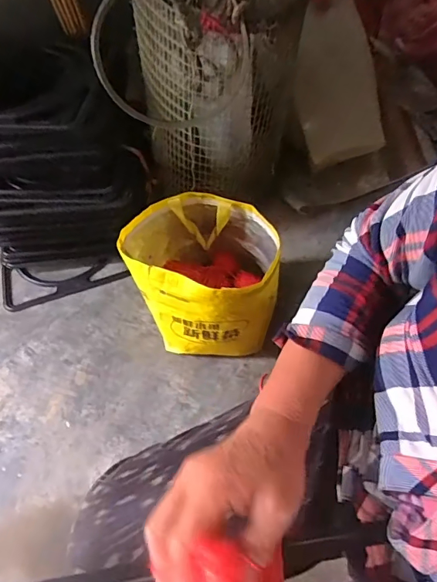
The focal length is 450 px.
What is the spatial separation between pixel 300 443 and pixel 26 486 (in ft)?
2.17

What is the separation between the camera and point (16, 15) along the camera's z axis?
1001 millimetres

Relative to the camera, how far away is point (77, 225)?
930 mm

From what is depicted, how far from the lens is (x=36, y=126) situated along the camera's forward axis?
0.76m

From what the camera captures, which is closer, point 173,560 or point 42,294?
point 173,560

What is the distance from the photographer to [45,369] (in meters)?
0.92

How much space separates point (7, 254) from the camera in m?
1.00

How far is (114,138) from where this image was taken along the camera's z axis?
863mm

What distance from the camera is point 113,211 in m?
0.89

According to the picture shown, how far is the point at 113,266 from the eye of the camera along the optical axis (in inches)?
40.10

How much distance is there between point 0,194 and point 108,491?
67.1 cm

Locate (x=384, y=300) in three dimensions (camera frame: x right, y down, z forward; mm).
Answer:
(152, 8, 416)

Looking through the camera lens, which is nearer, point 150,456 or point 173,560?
point 173,560

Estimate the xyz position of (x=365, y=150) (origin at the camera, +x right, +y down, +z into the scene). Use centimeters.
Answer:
(31.3, -30.1, 95.3)

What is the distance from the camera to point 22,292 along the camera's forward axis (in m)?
1.00

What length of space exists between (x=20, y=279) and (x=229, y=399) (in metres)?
0.55

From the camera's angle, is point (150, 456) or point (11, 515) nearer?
point (150, 456)

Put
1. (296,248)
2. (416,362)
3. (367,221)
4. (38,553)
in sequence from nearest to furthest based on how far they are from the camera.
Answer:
(416,362), (367,221), (38,553), (296,248)

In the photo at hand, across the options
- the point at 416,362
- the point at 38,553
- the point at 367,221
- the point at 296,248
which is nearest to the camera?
the point at 416,362

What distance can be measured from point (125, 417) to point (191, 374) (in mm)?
148

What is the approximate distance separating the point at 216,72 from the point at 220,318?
0.40 m

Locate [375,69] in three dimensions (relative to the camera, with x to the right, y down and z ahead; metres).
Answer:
(0.425, -0.602, 1.200)

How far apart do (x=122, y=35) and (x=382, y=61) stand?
735 millimetres
